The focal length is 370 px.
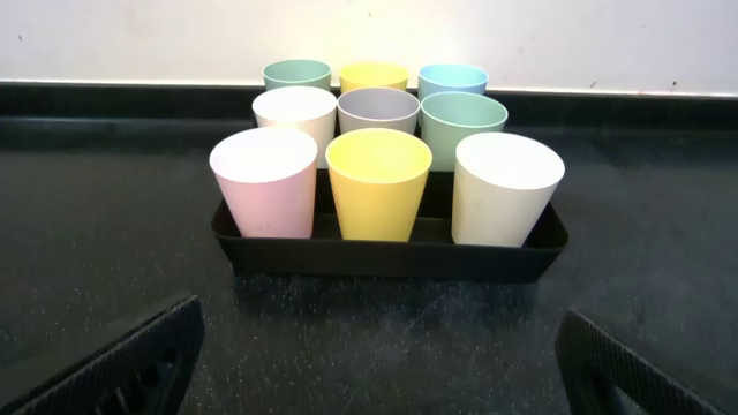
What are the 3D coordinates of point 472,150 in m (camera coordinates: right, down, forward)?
(0.084, -0.044, 0.281)

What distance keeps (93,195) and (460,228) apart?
13.88 inches

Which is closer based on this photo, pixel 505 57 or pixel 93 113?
pixel 505 57

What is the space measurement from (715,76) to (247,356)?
621 millimetres

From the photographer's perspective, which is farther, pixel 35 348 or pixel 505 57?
pixel 505 57

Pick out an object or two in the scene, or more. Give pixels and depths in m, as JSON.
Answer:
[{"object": "black tray", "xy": [392, 256], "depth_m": 0.267}]

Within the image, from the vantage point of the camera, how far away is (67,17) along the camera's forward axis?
427 millimetres

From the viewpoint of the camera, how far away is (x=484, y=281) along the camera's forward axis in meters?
0.284

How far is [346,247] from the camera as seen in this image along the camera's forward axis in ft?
0.860

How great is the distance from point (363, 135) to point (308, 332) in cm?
15.2

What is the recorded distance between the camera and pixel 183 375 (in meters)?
0.088

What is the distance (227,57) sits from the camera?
17.80 inches

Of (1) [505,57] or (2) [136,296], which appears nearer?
(2) [136,296]

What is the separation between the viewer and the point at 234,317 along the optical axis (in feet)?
0.846

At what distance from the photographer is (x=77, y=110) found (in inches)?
19.13

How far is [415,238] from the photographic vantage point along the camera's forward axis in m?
0.319

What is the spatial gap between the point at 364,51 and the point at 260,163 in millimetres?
237

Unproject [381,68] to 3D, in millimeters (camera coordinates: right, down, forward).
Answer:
(22, -148, 394)
